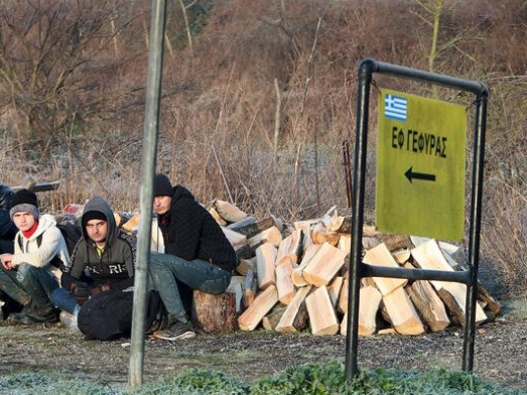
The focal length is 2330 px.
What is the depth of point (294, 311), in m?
18.12
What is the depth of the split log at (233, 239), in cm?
2081.2
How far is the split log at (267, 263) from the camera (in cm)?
1962.5
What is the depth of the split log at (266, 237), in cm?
2081.2
